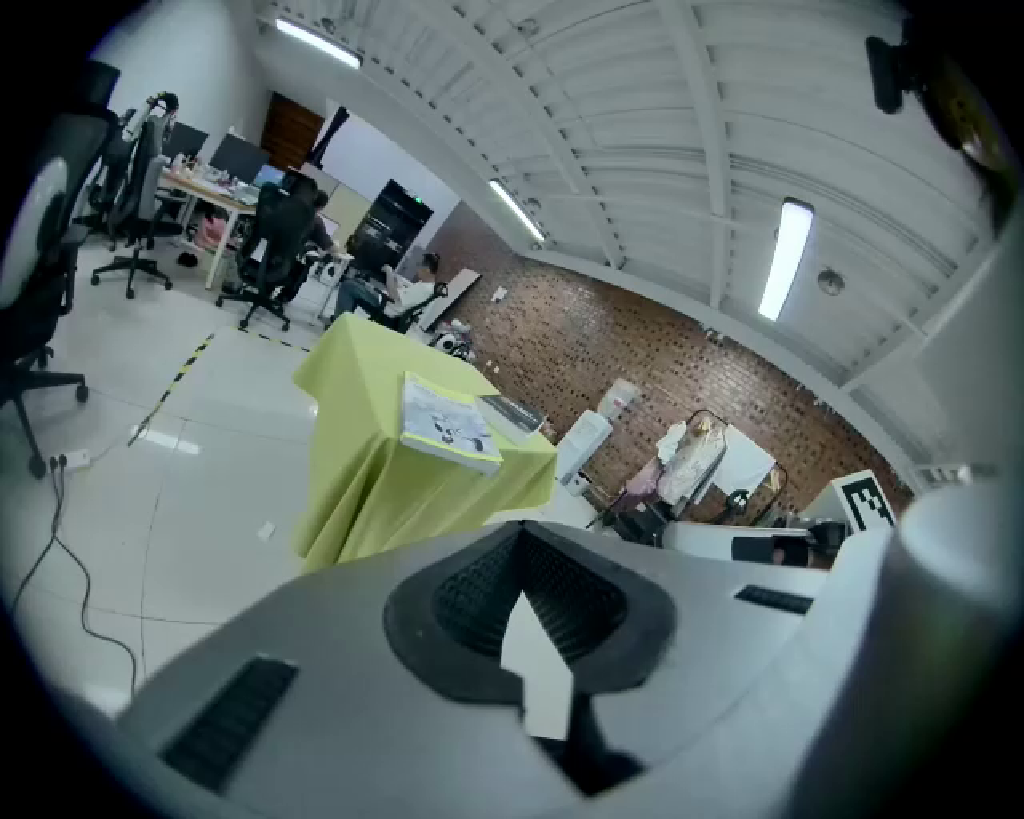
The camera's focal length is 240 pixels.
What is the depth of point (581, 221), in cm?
296.0
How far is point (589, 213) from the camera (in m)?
2.402
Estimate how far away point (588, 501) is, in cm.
261.6
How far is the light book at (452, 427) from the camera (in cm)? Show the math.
Actual span ~ 19.3 cm
Endpoints: (402, 407), (494, 444)
Span in the image = sqrt((494 - 402)**2 + (444 - 407)**2) = 99 px
Distance = focal length * actual span / span in the image = 240 * 19.3 / 99 = 46.8 cm
